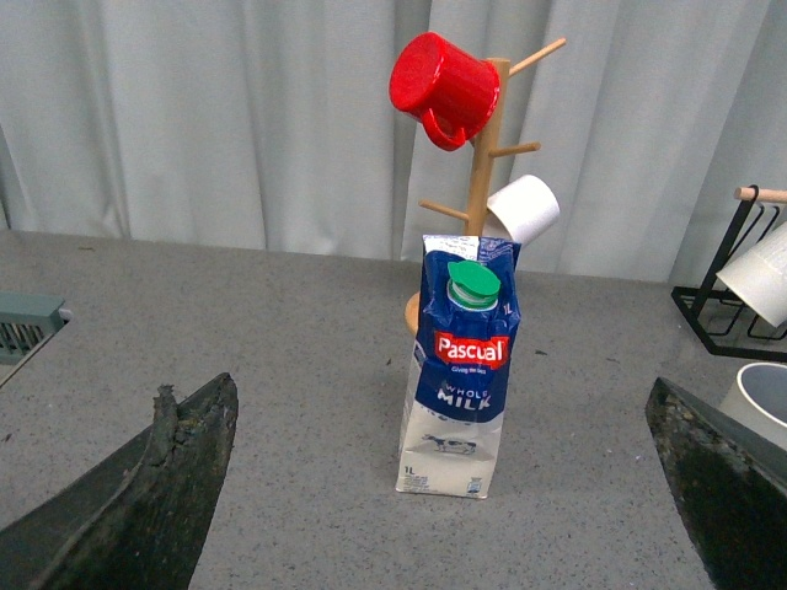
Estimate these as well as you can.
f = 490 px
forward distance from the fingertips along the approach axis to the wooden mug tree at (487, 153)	0.40m
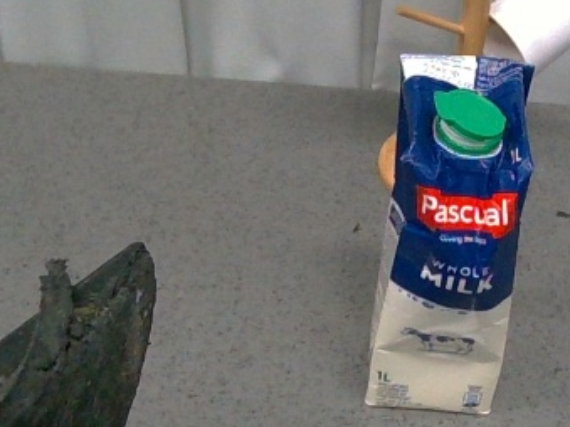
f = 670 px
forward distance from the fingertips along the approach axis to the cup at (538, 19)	0.41m
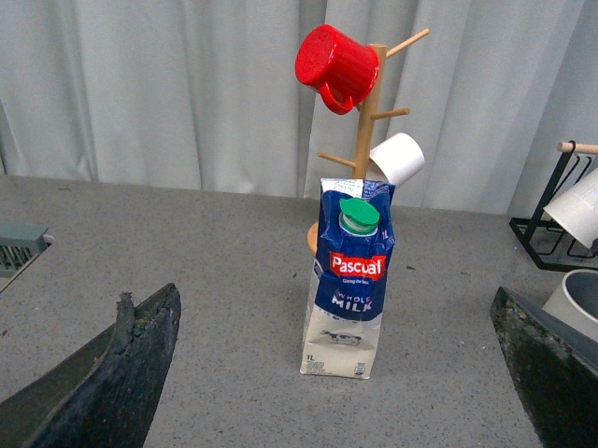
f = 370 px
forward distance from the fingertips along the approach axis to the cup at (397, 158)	0.41m
